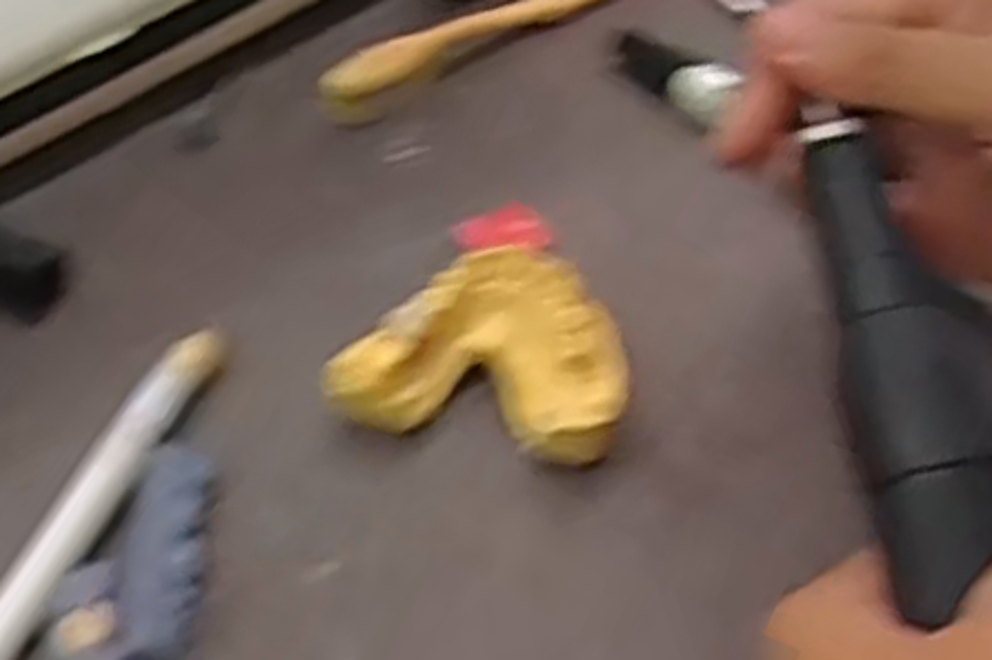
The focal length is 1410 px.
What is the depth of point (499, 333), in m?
0.33
